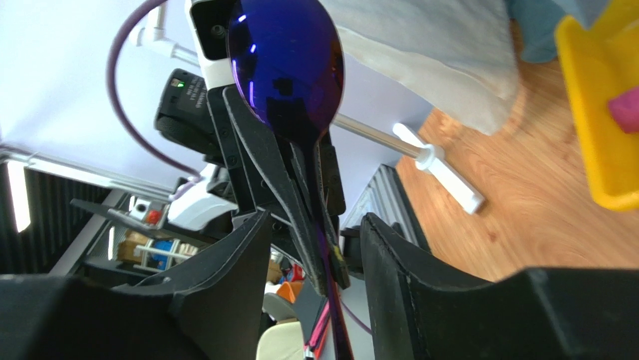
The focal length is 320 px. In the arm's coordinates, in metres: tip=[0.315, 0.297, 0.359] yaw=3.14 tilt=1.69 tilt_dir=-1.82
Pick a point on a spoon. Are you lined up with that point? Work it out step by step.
Spoon: pixel (289, 67)
Going straight down, the gripper lands: right of the picture
Gap right in the picture ≈ 0.055 m, ignoring height (the point only appears left of the landing spot because of the viewpoint)
Gap up in the picture ≈ 0.007 m
Picture right, in the arm's axes = (cos(yaw), sin(yaw)) = (cos(3.14), sin(3.14)) = (-1.000, 0.002)
Picture up, in the arm's axes = (-sin(yaw), cos(yaw)) = (-0.002, -1.000)
Move = gap right × picture right + gap up × picture up = 0.055 × (-1.000, 0.002) + 0.007 × (-0.002, -1.000) = (-0.055, -0.007) m
Target = tip + move = (0.315, 0.297) + (-0.055, -0.007) = (0.260, 0.290) m
Length of the move = √((-0.055)² + (-0.007)²) = 0.055 m
Lined up (within 0.02 m)? 0.055 ≥ 0.02, so no
